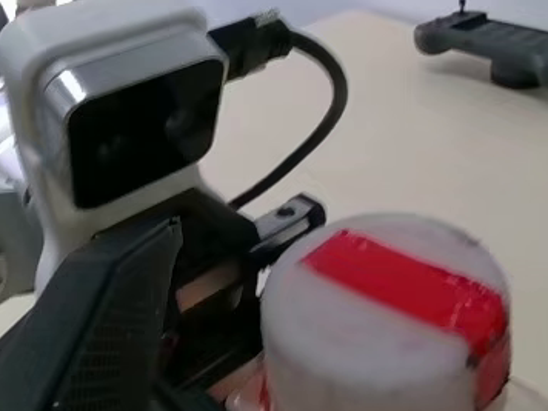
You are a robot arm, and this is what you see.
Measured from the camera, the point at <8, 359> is 0.066 m away.
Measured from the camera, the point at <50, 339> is 0.067 m away.
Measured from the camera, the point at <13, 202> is 0.227 m away.
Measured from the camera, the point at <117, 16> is 0.143 m away.
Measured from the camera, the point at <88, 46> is 0.138 m away.
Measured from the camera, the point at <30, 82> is 0.136 m away.
